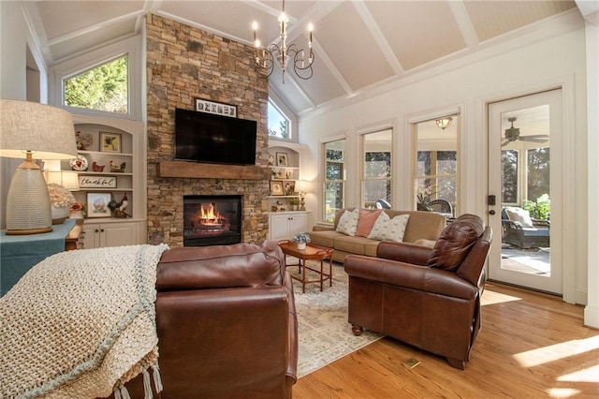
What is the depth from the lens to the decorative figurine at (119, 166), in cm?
456.6
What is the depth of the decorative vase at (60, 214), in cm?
224.0
